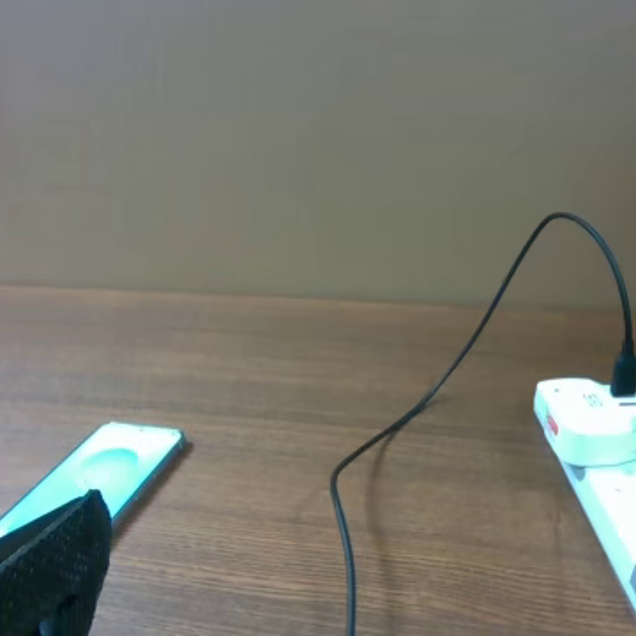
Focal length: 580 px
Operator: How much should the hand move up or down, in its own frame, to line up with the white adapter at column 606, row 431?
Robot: down 13.5 cm
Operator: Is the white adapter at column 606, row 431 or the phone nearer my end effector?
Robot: white adapter
